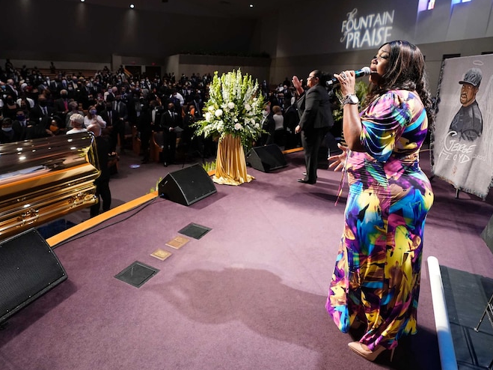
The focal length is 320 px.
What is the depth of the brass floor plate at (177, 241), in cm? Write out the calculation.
Opposite edges: (165, 244), (189, 239)
Real span ≈ 24.3 cm
Apparent span = √((189 - 165)² + (244 - 239)²) = 25 px
Depth = focal length × real span / apparent span = 320 × 24.3 / 25 = 311.0 cm
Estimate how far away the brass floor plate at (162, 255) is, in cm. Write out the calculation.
Opposite edges: (150, 254), (171, 254)
Real span ≈ 19.7 cm
Apparent span = 171 - 150 = 21 px
Depth = focal length × real span / apparent span = 320 × 19.7 / 21 = 300.2 cm
